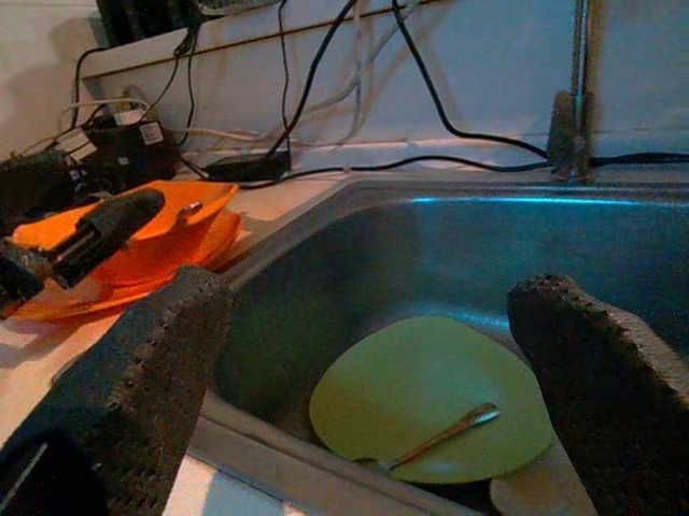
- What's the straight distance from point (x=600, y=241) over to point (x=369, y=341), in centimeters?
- About 27.0 centimeters.
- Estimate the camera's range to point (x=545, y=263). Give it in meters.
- The depth is 0.456 meters.
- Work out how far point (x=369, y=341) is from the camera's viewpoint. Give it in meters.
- Somewhere near 0.523 meters.
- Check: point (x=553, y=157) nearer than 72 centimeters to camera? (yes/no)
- Yes.
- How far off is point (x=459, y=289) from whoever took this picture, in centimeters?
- Approximately 52.1 centimeters.
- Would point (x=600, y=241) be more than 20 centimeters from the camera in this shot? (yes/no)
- Yes.
